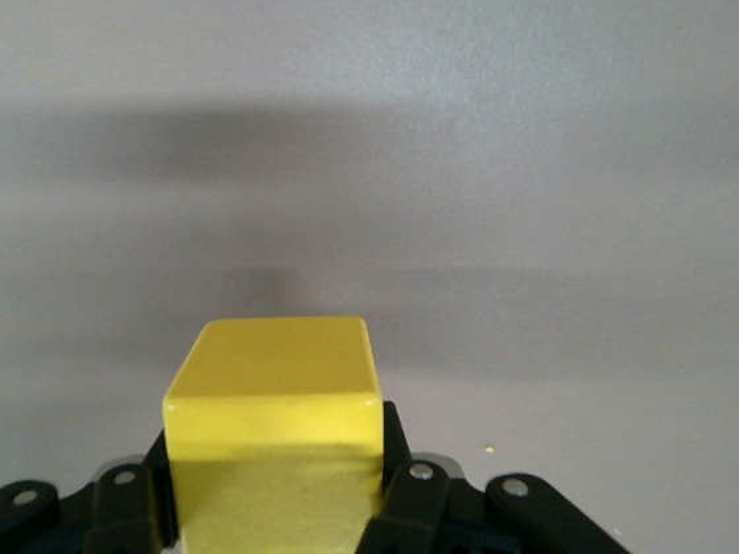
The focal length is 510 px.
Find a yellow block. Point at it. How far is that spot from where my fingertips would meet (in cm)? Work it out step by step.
Where the fingertips would meet: pixel (286, 425), depth ≈ 16.4 cm
Yellow block: pixel (273, 422), depth ≈ 11.1 cm
Ahead = object depth − fingertip depth = 11.1 − 16.4 = -5.3 cm
Right of the fingertips ≈ 0.1 cm
Down from the fingertips ≈ -2.0 cm
Straight-line distance = √(ahead² + right² + down²) = √((-5.3)² + 0.1² + (-2.0)²) = 5.7 cm
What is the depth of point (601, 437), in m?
0.238
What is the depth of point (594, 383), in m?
0.231
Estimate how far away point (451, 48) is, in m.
0.196
